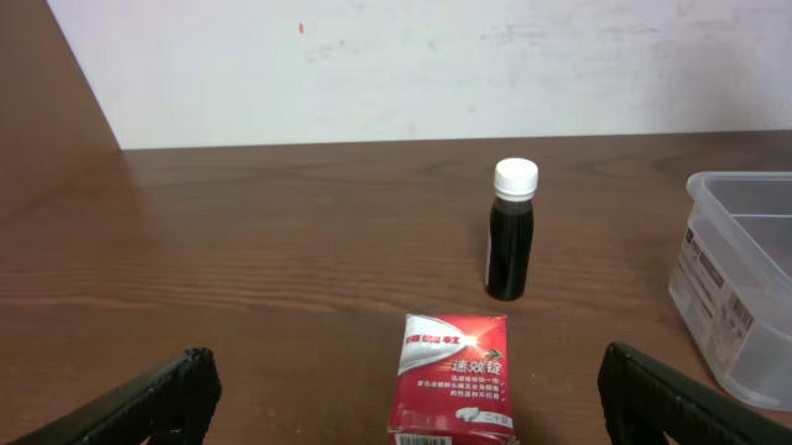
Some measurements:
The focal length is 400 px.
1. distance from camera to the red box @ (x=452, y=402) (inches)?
I'd say 7.7 inches.
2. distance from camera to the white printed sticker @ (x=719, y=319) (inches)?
I'd say 9.6 inches.
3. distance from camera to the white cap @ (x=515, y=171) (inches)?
I'd say 10.8 inches.
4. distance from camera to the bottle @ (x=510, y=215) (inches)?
I'd say 11.4 inches.
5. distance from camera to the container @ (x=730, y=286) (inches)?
I'd say 9.0 inches.
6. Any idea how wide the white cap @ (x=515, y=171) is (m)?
0.029 meters, roughly.
